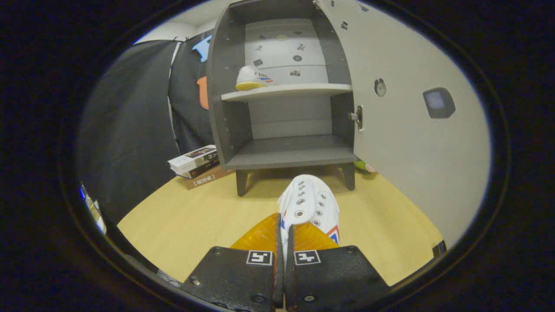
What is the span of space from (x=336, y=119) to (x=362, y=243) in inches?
17.06

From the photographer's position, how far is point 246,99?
0.379 m

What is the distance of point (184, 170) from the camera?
1.228ft

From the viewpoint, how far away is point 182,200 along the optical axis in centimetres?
33.2

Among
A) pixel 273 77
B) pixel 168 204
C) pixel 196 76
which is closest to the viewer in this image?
pixel 168 204

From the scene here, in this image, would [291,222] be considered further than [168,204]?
No

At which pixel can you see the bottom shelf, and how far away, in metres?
[290, 154], 0.335 metres

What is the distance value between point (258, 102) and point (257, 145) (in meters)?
0.206

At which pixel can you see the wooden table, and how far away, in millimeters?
(182,221), 253 millimeters

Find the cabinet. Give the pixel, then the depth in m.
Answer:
(225, 130), 0.317 m

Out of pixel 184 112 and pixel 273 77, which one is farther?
pixel 184 112

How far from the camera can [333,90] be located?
0.285 meters

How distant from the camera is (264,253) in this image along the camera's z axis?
68 mm

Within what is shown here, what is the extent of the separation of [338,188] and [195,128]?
3.086 ft

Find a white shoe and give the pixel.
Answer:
(308, 203)

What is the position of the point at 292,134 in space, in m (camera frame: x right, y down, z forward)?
(0.041, -0.120, 0.540)

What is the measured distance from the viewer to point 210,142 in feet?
2.862

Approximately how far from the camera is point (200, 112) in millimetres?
783

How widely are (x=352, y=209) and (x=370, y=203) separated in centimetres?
6.4

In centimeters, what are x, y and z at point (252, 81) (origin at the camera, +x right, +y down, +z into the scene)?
(-6.5, -20.4, 26.4)

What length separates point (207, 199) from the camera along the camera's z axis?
0.343 meters
